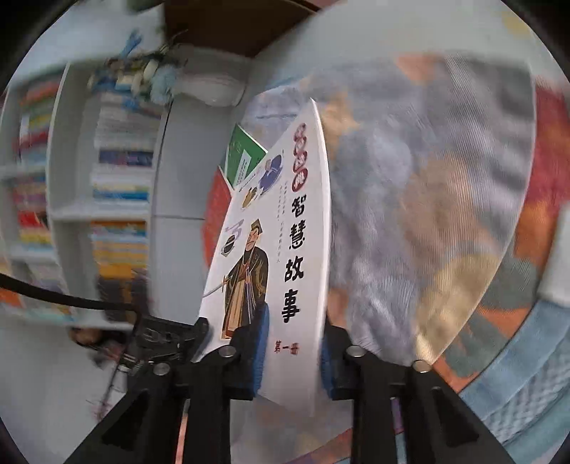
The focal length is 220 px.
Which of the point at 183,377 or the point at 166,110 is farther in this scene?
the point at 166,110

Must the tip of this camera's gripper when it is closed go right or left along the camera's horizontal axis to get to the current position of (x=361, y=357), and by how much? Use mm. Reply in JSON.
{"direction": "right", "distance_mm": 30}

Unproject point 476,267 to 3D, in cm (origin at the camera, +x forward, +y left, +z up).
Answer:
(6.8, -8.0, -0.8)

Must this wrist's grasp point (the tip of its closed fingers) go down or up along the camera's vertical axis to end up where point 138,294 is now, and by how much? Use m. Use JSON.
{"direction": "down", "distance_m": 0.150}

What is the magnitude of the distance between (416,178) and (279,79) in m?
0.303

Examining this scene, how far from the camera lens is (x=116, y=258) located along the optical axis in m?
0.624

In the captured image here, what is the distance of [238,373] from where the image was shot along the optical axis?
0.077m

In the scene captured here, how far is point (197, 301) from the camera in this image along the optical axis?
2.704 feet

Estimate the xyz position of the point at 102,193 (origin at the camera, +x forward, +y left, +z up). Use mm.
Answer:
(500, 584, 174)

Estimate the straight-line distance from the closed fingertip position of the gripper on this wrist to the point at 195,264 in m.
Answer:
0.691

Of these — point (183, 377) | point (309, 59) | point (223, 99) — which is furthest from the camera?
point (223, 99)

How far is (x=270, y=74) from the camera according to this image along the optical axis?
0.313 meters

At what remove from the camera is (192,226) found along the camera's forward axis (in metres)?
0.663

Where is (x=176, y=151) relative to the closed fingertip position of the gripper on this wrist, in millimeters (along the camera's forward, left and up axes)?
(392, 312, 309)

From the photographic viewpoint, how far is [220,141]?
21.98 inches

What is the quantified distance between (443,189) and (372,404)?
0.326 feet

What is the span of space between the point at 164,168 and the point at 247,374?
0.631m

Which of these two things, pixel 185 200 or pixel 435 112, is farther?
pixel 185 200

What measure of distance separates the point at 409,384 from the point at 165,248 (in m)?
0.749

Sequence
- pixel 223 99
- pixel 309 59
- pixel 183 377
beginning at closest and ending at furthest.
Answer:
pixel 183 377 → pixel 309 59 → pixel 223 99

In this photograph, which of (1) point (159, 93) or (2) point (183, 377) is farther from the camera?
(1) point (159, 93)

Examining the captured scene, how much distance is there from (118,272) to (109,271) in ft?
0.124

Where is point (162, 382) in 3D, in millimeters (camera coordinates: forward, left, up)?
(62, 47, -50)

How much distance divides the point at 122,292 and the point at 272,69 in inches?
35.10

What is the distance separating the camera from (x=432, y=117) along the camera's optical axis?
0.086 metres

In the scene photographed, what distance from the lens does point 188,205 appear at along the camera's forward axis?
2.039 ft

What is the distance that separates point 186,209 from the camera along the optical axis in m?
0.625
